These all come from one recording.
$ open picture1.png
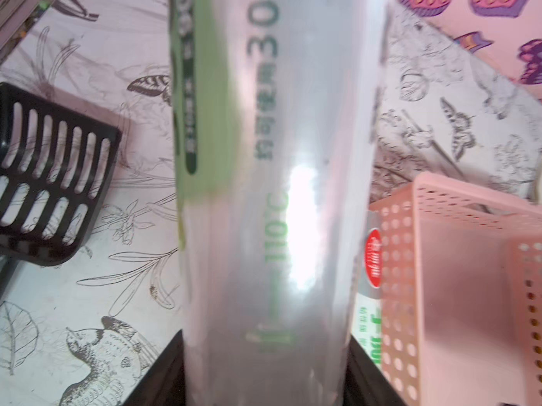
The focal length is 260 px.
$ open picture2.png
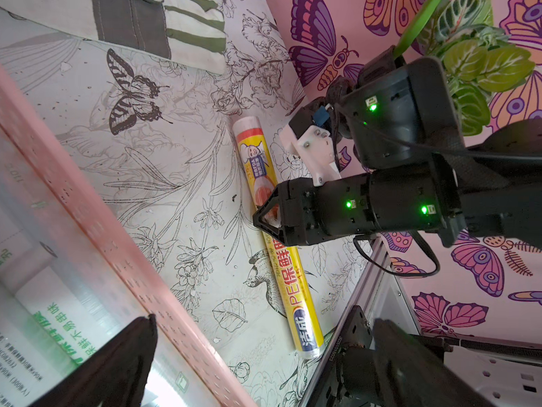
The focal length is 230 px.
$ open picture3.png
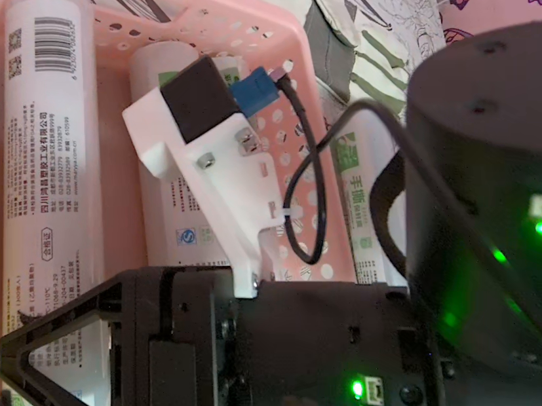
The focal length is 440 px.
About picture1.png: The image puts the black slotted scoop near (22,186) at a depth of 9 inches.
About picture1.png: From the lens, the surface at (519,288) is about 14 inches away.
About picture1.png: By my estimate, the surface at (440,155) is 15 inches from the camera.
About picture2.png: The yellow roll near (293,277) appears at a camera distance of 12 inches.
